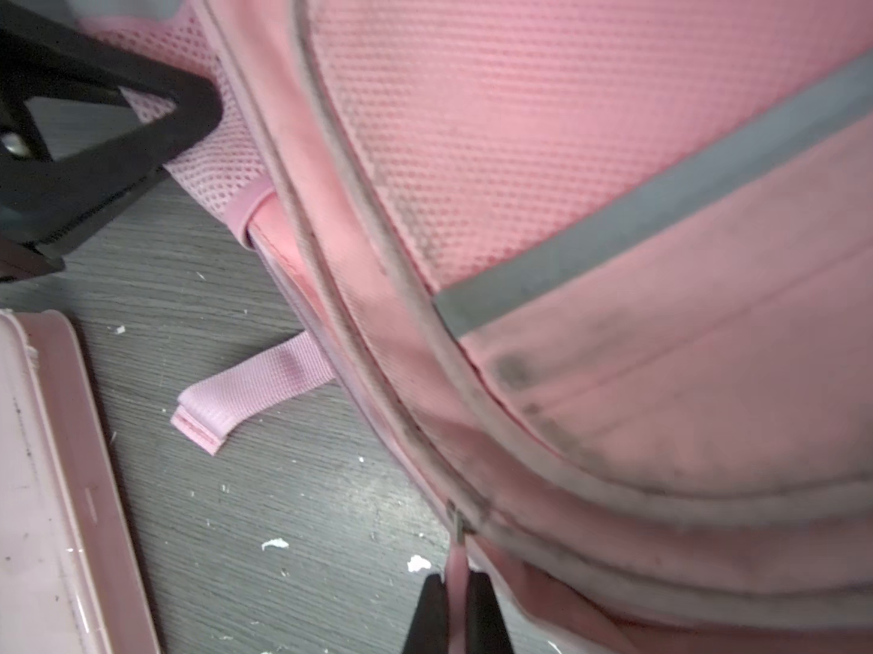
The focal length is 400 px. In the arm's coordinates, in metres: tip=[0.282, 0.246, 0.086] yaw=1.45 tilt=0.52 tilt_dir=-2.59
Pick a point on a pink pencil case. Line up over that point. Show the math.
Pink pencil case: at (4, 385)
Going straight down, the gripper lands at: (514, 483)
Error right in the image ~ -0.241 m
Error up in the image ~ 0.032 m
Image right, in the arm's axes = (cos(yaw), sin(yaw)) = (cos(1.45), sin(1.45)) = (0.121, 0.993)
Image up, in the arm's axes = (-sin(yaw), cos(yaw)) = (-0.993, 0.121)
Move = error right * image right + error up * image up = -0.241 * (0.121, 0.993) + 0.032 * (-0.993, 0.121) = (-0.061, -0.235) m
Goal = tip + move = (0.282, 0.246) + (-0.061, -0.235) = (0.221, 0.011) m
Length of the move = sqrt((-0.061)**2 + (-0.235)**2) = 0.243 m
Already lined up (within 0.02 m)? 0.243 >= 0.02, so no
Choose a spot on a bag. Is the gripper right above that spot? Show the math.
Bag: at (656, 250)
Going straight down, the gripper lands at: (514, 483)
Error right in the image ~ 0.041 m
Error up in the image ~ 0.071 m
Image right, in the arm's axes = (cos(yaw), sin(yaw)) = (cos(1.45), sin(1.45)) = (0.121, 0.993)
Image up, in the arm's axes = (-sin(yaw), cos(yaw)) = (-0.993, 0.121)
Move = error right * image right + error up * image up = 0.041 * (0.121, 0.993) + 0.071 * (-0.993, 0.121) = (-0.066, 0.049) m
Goal = tip + move = (0.282, 0.246) + (-0.066, 0.049) = (0.216, 0.295) m
Length of the move = sqrt((-0.066)**2 + 0.049**2) = 0.082 m
Lined up (within 0.02 m)? 0.082 >= 0.02, so no
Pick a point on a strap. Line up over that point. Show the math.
Strap: at (292, 368)
Going straight down, the gripper lands at: (514, 483)
Error right in the image ~ -0.097 m
Error up in the image ~ 0.042 m
Image right, in the arm's axes = (cos(yaw), sin(yaw)) = (cos(1.45), sin(1.45)) = (0.121, 0.993)
Image up, in the arm's axes = (-sin(yaw), cos(yaw)) = (-0.993, 0.121)
Move = error right * image right + error up * image up = -0.097 * (0.121, 0.993) + 0.042 * (-0.993, 0.121) = (-0.053, -0.091) m
Goal = tip + move = (0.282, 0.246) + (-0.053, -0.091) = (0.229, 0.155) m
Length of the move = sqrt((-0.053)**2 + (-0.091)**2) = 0.105 m
Already lined up (within 0.02 m)? 0.105 >= 0.02, so no
